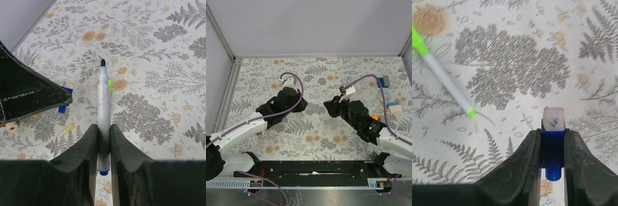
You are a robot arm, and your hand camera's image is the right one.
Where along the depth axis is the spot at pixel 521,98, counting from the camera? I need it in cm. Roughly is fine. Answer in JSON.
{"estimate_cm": 31}
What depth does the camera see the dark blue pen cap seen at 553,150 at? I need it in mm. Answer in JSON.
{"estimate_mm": 133}
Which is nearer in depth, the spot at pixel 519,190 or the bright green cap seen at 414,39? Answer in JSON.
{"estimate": "spot at pixel 519,190"}
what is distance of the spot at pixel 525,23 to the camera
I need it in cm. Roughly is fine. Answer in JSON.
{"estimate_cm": 32}
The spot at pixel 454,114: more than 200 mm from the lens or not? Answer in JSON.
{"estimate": true}
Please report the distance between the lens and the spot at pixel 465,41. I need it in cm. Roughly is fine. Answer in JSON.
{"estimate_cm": 30}
